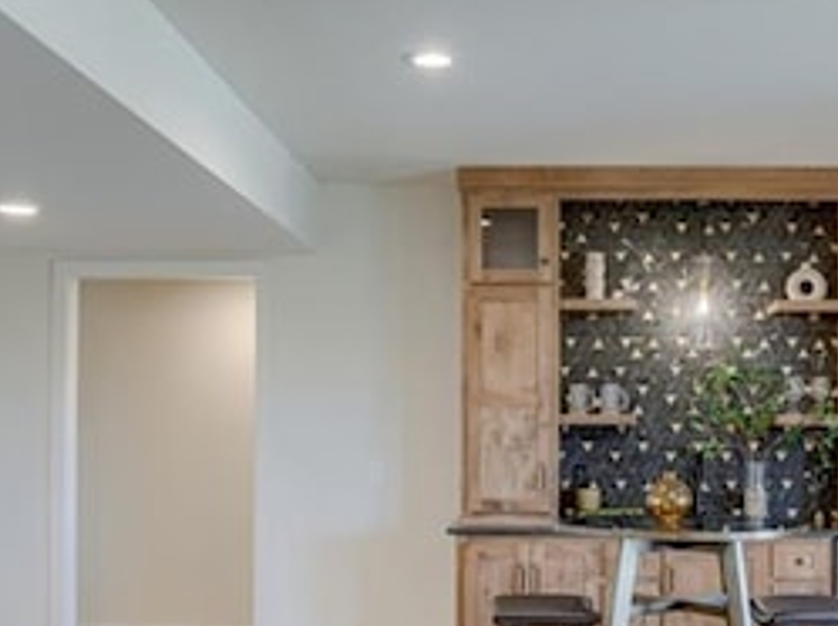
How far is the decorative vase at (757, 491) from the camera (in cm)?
530.9
